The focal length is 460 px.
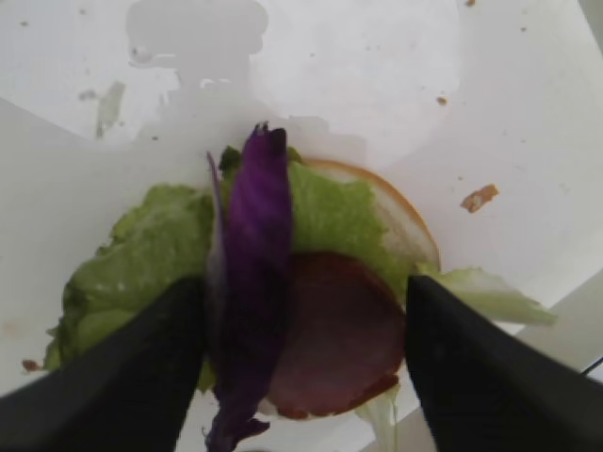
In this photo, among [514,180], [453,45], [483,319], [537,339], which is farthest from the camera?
[537,339]

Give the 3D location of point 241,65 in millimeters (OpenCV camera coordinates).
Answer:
(-18, -41, 136)

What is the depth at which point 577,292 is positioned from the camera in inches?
7.39

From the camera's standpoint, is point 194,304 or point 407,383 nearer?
point 194,304

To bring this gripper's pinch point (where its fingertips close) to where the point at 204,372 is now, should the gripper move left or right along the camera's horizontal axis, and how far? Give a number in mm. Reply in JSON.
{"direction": "left", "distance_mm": 27}

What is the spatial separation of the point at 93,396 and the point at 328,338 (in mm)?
80

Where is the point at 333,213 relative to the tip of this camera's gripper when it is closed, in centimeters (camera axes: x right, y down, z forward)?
(0.8, -2.6, 0.8)

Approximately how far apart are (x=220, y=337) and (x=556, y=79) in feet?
0.442

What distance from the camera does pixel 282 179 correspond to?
117mm

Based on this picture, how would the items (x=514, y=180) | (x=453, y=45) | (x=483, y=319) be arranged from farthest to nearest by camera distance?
(x=514, y=180) → (x=453, y=45) → (x=483, y=319)

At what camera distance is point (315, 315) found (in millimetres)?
131

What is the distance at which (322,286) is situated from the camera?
0.415ft

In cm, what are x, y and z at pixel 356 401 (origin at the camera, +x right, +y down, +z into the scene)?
(1.8, 6.4, 15.0)

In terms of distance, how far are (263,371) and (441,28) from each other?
0.113 m

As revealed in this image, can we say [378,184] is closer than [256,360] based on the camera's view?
No

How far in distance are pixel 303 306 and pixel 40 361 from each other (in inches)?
3.78

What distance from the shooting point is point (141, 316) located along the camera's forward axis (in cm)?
9.5

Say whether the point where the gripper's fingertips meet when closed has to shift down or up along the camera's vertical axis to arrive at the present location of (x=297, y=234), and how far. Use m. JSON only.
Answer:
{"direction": "up", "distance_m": 0.020}

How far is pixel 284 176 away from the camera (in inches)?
4.63

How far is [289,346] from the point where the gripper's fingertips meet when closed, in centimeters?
2.2

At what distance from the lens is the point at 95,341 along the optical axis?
0.364 feet

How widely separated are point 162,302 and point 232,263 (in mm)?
19

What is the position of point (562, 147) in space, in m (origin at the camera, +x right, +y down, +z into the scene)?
(0.091, -0.020, 0.164)

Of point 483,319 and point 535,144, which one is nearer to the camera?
point 483,319

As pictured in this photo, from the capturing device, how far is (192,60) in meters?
0.133

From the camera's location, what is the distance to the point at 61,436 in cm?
5.5

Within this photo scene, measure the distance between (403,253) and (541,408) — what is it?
0.081 meters
